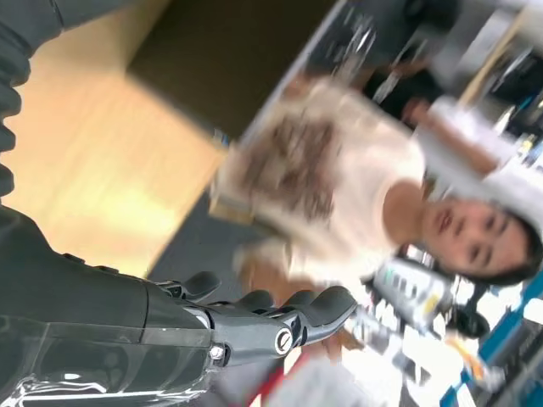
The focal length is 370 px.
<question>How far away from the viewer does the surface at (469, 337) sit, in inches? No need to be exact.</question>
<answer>78 inches</answer>
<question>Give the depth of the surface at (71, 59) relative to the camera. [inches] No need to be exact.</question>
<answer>14 inches</answer>
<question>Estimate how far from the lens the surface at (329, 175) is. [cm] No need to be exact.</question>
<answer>87 centimeters</answer>
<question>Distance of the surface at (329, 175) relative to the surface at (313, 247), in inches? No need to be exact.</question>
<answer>7 inches</answer>
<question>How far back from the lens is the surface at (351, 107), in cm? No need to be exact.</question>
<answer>86 centimeters</answer>
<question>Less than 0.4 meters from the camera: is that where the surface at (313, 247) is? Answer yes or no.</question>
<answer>no</answer>
